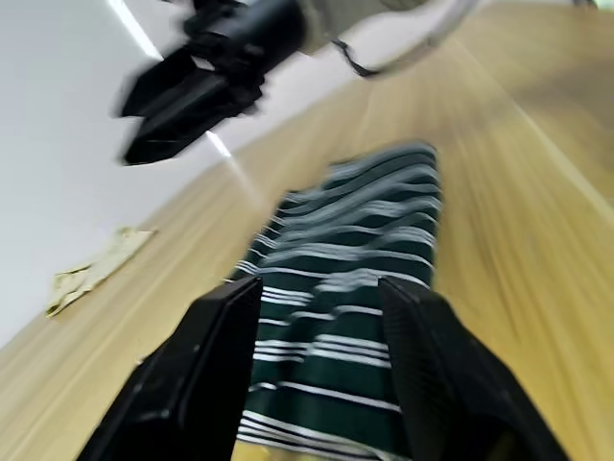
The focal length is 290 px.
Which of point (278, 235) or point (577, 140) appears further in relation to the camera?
point (278, 235)

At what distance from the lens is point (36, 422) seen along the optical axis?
25.7 centimetres

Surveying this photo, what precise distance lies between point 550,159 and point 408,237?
114mm

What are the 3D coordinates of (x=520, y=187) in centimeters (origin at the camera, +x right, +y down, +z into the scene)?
(13.3, -4.0, 18.6)

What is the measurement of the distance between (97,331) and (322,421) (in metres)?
0.343

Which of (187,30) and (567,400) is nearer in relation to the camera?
(567,400)

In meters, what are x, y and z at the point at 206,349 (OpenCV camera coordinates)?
(-0.022, 0.020, 0.060)

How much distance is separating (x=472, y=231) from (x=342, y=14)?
174mm

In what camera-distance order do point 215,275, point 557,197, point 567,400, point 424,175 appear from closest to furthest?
1. point 567,400
2. point 557,197
3. point 424,175
4. point 215,275

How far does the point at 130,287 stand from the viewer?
1.351 ft

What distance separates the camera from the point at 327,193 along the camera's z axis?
29.2cm

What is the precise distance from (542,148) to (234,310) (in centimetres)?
24.1

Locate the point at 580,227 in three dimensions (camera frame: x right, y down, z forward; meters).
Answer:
(0.136, -0.012, 0.146)

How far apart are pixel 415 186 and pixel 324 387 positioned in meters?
0.159

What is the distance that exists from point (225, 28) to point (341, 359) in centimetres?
21.1

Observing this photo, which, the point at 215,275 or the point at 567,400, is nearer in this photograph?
the point at 567,400

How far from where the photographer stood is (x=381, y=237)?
18.9cm

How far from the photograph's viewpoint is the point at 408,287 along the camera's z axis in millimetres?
81

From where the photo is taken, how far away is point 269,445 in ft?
0.405

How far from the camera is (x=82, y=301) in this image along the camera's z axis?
0.501 m

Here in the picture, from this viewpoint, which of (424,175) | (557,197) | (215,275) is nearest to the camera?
(557,197)

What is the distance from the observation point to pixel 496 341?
126 millimetres

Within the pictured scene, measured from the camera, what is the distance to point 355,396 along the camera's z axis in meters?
0.113
